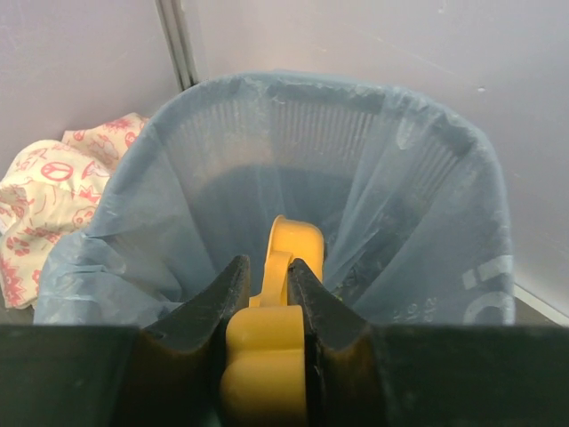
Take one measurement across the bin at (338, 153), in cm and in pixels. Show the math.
Actual span ≈ 25.7 cm
Edge pixels: (101, 199), (505, 198)
Apparent span = √((505 − 101)² + (199 − 198)²) = 404 px
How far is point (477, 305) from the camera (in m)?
0.223
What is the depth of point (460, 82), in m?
0.398
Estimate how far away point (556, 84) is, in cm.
34.0
